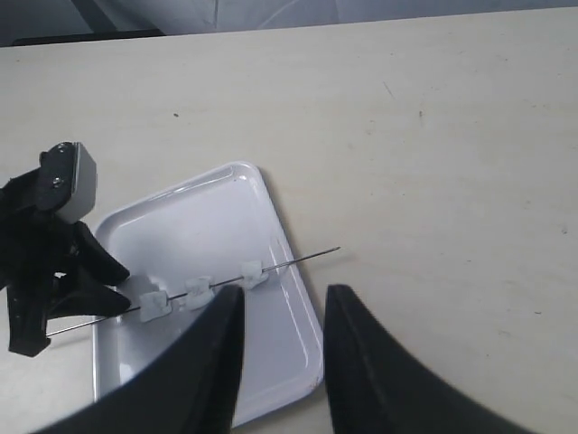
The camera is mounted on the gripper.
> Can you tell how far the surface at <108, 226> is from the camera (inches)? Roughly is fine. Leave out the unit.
20
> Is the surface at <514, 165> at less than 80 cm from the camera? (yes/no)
Yes
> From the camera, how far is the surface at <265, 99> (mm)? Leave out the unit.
573
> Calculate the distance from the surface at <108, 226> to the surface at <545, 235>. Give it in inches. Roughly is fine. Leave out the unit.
17
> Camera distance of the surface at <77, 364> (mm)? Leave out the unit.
414
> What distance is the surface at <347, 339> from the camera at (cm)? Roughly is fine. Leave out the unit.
9
